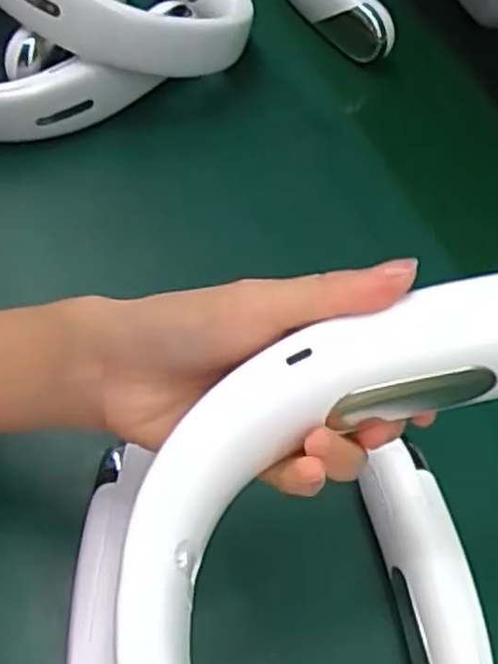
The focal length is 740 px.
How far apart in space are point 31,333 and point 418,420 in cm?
15.4

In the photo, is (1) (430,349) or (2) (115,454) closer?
(1) (430,349)

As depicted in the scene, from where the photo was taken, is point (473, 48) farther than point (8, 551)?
Yes

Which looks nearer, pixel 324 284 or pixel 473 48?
pixel 324 284

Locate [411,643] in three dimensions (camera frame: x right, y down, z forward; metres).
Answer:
(0.076, 0.146, 0.350)

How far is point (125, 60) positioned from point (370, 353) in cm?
34.4

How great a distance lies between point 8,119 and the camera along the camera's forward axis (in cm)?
50.3

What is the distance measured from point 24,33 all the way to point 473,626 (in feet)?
1.494

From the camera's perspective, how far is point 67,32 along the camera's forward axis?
19.24 inches

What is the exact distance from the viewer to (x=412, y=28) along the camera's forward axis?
69.2cm

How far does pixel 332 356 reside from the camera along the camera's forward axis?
24.0cm

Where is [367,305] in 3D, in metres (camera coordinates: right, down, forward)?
(0.039, -0.009, 0.244)

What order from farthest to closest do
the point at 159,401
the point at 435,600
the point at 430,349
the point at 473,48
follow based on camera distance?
1. the point at 473,48
2. the point at 435,600
3. the point at 159,401
4. the point at 430,349

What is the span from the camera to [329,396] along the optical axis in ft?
0.790

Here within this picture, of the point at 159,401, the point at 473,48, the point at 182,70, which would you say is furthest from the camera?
the point at 473,48

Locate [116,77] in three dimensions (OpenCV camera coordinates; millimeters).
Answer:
(-91, -174, 510)

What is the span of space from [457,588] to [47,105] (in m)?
0.390

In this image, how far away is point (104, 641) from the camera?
1.034ft

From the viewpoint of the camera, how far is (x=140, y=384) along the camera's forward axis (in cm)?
26.8

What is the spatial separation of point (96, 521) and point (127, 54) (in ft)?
1.030

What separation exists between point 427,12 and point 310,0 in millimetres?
138

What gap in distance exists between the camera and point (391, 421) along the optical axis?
0.267 m

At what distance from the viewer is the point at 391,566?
36.2 cm
